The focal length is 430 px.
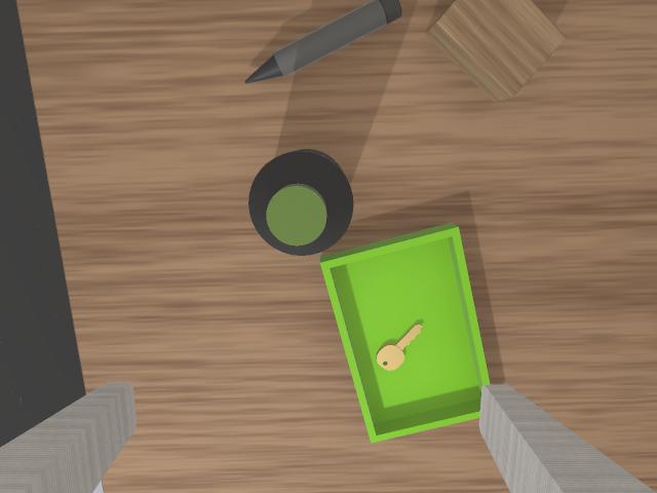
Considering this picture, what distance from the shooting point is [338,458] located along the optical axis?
1.314 ft

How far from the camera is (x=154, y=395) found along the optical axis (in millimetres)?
384

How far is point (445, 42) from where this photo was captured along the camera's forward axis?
0.987 ft

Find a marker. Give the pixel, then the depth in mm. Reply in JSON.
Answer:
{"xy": [329, 39], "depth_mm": 300}

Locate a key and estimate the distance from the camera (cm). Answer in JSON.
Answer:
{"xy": [396, 349], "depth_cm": 36.8}

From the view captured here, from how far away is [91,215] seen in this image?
0.346m

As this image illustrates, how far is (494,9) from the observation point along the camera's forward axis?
0.922ft

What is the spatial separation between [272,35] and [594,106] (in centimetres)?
24.8

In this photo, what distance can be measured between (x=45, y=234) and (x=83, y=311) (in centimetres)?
52.4

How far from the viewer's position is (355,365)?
1.172 ft

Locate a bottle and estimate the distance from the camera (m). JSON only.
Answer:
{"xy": [301, 202], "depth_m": 0.213}

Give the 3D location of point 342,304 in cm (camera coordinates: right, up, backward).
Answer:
(1.2, -4.8, -36.2)

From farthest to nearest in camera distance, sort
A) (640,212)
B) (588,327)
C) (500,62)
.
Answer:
(588,327)
(640,212)
(500,62)

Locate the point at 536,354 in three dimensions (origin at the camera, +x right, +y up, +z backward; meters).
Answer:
(0.181, -0.094, -0.377)

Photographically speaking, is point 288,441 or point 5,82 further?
point 5,82

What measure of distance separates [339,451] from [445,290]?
0.180 metres

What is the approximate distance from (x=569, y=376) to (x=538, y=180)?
17.8 cm

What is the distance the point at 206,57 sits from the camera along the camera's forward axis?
0.319m

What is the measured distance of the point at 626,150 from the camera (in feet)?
1.104

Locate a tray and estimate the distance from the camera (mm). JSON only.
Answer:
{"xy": [390, 310], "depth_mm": 363}

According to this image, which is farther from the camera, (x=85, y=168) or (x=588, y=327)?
(x=588, y=327)
